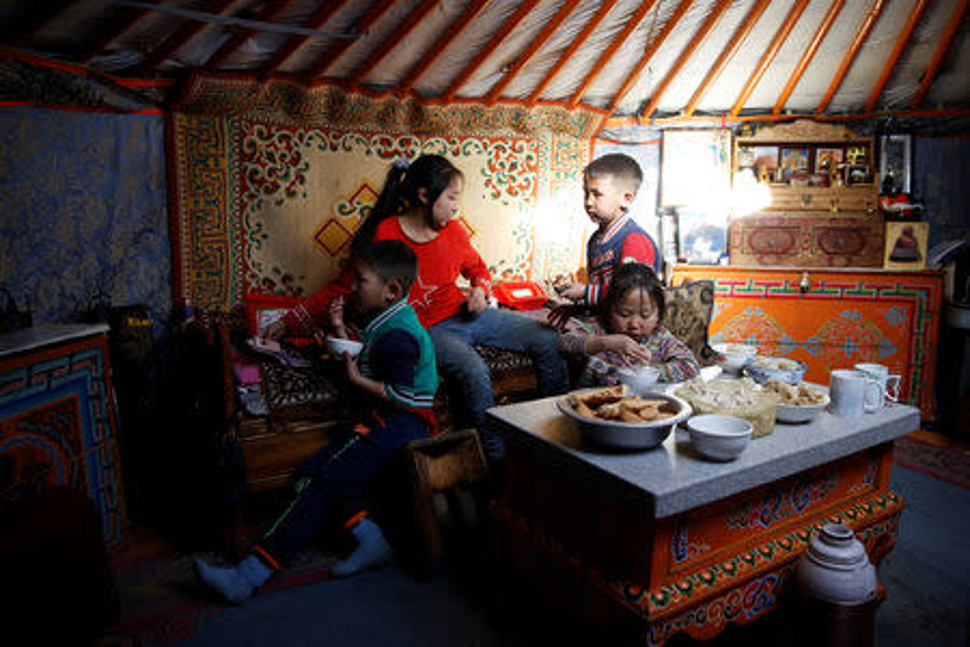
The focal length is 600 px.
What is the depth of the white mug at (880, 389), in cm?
164.4
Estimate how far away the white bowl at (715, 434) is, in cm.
124.8
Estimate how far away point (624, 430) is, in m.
1.285
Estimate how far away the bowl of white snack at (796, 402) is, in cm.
147.4
